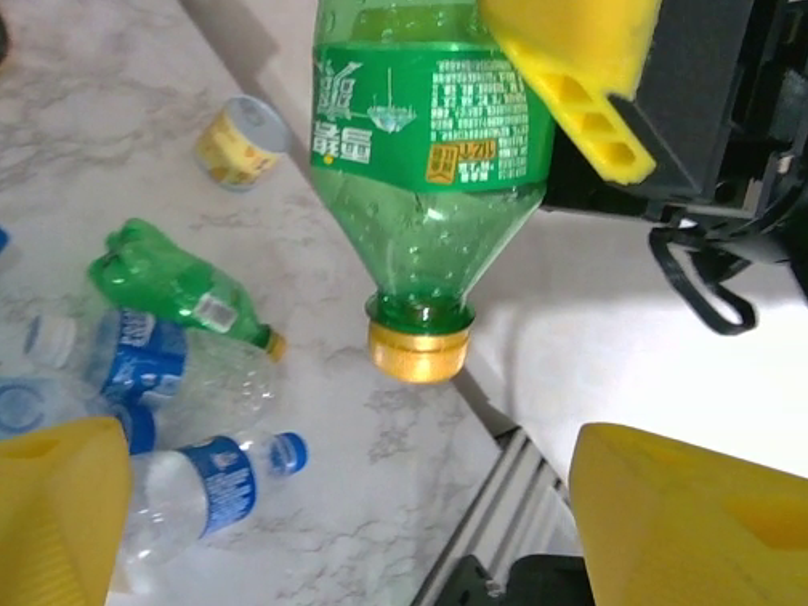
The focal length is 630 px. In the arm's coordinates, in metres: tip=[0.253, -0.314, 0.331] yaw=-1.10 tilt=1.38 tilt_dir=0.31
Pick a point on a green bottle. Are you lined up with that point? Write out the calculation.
Green bottle: pixel (427, 116)
Going straight down, the gripper lands: below the image
Offset right in the image ≈ 0.005 m
Offset up in the image ≈ 0.076 m
Image right, in the arm's axes = (cos(yaw), sin(yaw)) = (cos(-1.10), sin(-1.10)) = (0.454, -0.891)
Image up, in the arm's axes = (-sin(yaw), cos(yaw)) = (0.891, 0.454)
Move = offset right * image right + offset up * image up = 0.005 * (0.454, -0.891) + 0.076 * (0.891, 0.454) = (0.070, 0.030) m
Goal = tip + move = (0.253, -0.314) + (0.070, 0.030) = (0.323, -0.284) m
Distance to move = sqrt(0.070^2 + 0.030^2) = 0.076 m
Lined up (within 0.02 m)? 0.076 >= 0.02, so no
